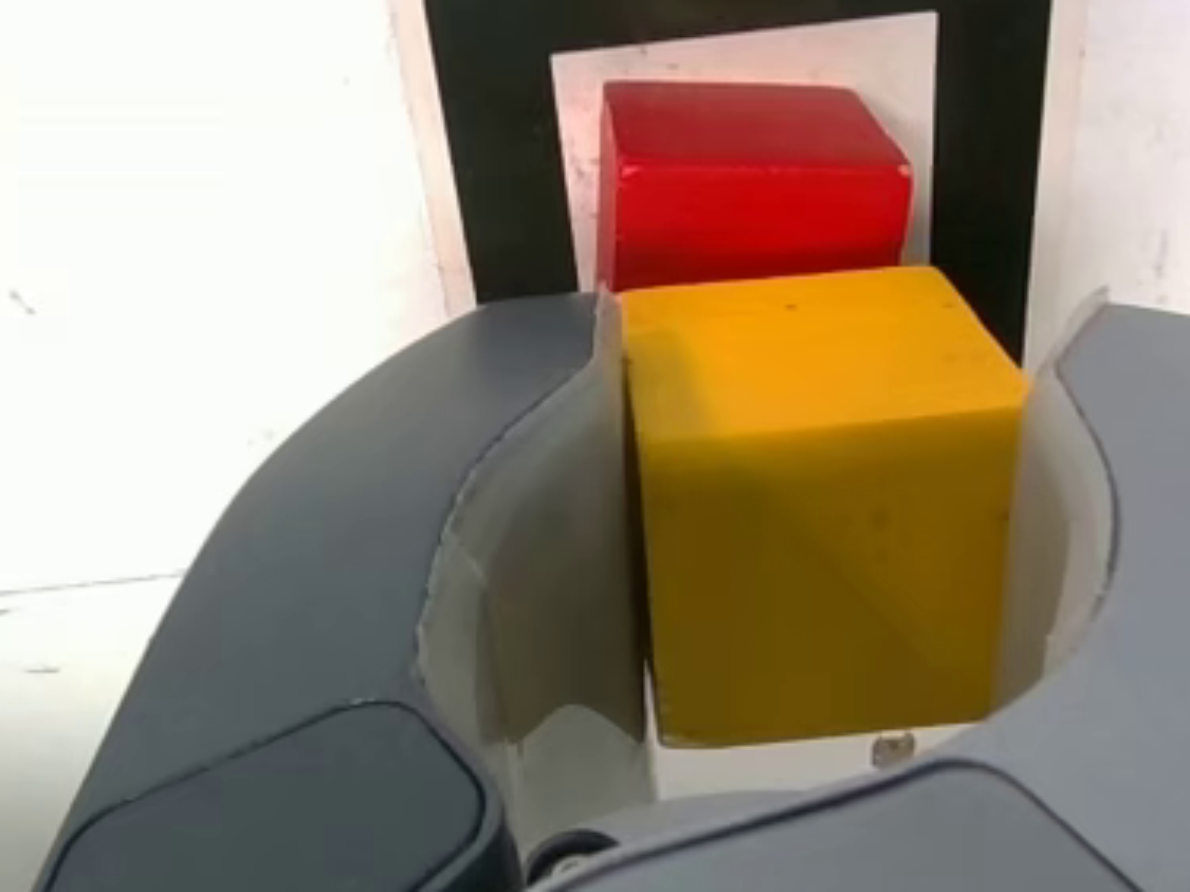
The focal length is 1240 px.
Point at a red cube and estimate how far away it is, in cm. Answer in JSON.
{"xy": [753, 182], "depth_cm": 16.7}
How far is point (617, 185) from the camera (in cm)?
16.8
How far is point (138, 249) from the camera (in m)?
0.207
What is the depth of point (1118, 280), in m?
0.222
